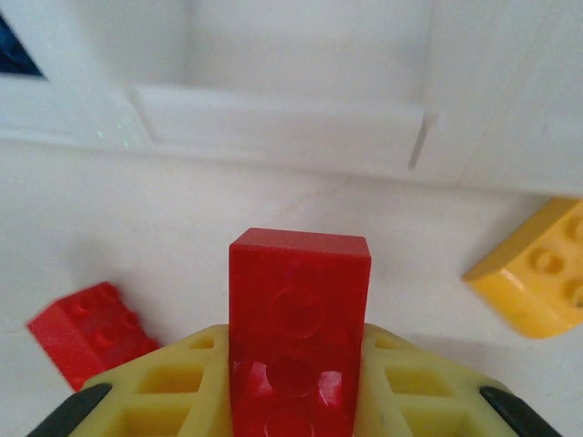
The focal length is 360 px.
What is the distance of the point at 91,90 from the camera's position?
0.363ft

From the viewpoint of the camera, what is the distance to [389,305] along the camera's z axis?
0.153 metres

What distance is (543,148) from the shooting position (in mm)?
102

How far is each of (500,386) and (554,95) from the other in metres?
0.072

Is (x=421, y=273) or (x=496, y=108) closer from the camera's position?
(x=496, y=108)

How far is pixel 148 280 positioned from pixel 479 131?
14.9 centimetres

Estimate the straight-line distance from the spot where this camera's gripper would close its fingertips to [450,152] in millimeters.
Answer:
74

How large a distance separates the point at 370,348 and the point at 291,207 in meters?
0.086

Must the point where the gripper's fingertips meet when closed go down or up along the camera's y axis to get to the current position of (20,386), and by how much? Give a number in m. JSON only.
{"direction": "down", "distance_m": 0.055}

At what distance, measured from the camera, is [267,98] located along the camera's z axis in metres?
0.109

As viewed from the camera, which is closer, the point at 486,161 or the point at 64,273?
the point at 486,161

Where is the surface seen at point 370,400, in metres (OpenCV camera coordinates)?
(0.014, 0.031, 0.061)

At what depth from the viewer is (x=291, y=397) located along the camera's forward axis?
3.22 inches

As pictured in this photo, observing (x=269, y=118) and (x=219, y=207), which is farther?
(x=219, y=207)

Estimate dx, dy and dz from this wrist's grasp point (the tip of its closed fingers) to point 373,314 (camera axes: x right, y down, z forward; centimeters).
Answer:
(3.5, 0.8, 6.0)

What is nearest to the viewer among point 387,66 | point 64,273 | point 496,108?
point 496,108

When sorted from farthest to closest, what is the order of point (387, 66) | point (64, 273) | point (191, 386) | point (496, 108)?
1. point (64, 273)
2. point (387, 66)
3. point (496, 108)
4. point (191, 386)

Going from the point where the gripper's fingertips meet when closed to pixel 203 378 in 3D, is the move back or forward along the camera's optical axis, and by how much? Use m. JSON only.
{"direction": "back", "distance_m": 0.027}

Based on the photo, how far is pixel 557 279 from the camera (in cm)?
12.4

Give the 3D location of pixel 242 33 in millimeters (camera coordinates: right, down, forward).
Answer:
(-20, -78, 150)

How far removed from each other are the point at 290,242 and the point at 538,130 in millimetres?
76

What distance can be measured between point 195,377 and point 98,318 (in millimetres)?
102

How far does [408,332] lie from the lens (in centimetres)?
15.2

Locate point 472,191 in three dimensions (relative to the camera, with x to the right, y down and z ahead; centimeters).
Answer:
(7.4, -1.1, 14.3)

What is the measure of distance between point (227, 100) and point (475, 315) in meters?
0.128

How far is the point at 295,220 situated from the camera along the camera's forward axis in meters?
0.156

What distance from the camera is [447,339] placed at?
0.492 ft
